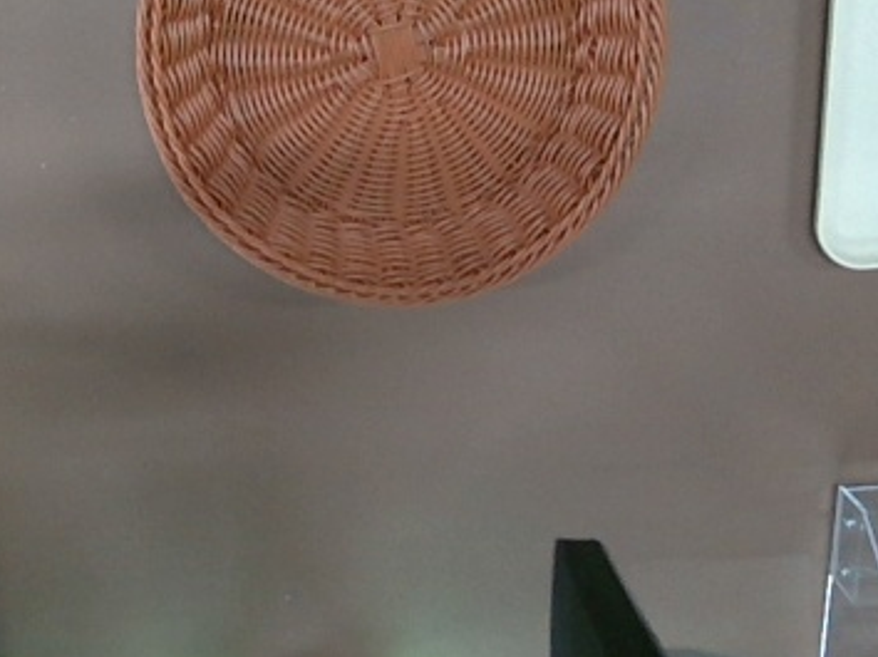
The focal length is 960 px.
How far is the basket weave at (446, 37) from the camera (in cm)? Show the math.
Actual size ≈ 28.8 cm
Edge pixels: (140, 37), (663, 37)
Apparent size = 663 - 140 = 523 px
Depth = focal length × actual size / apparent size = 960 × 28.8 / 523 = 52.9 cm
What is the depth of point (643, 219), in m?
0.622
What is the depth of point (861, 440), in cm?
67.4
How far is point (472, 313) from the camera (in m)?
0.642
